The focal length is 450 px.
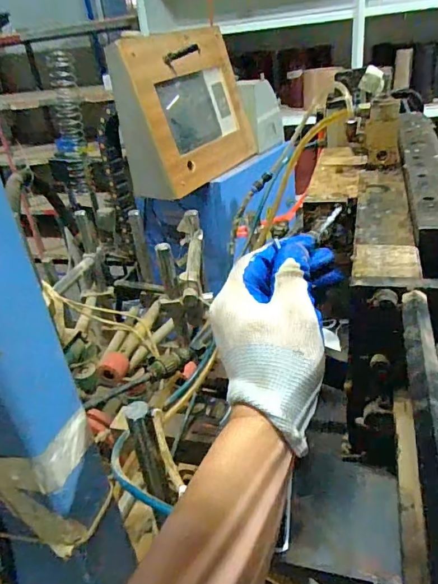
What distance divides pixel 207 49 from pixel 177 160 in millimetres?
335

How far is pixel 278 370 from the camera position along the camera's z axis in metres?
0.29

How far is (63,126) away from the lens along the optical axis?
150.2 centimetres

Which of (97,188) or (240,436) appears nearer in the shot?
(240,436)

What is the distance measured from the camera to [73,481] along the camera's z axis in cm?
34.6

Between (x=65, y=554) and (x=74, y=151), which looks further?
(x=74, y=151)

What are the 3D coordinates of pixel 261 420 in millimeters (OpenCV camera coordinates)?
(27, 80, 279)

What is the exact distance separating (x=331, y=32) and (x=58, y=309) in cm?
203.0

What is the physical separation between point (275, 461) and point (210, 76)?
115.2cm

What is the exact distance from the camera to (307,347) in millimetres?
290

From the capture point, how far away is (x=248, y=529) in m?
0.26

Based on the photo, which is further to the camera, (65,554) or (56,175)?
(56,175)

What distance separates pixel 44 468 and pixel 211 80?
3.726 ft

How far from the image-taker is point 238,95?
1287 millimetres

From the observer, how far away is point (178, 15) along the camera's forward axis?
2.47 meters

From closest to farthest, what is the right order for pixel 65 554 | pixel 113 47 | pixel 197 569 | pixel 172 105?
pixel 197 569
pixel 65 554
pixel 113 47
pixel 172 105

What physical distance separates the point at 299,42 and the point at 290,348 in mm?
2352

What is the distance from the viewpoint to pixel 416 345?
242 mm

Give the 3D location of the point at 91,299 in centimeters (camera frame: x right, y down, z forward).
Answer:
(-28.8, 1.6, 101.2)

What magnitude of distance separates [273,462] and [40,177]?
1555mm

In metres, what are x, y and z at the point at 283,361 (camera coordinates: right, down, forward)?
(0.041, 0.044, 0.287)

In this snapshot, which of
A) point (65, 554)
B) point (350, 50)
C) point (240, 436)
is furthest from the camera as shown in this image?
point (350, 50)

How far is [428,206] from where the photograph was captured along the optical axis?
1.180ft
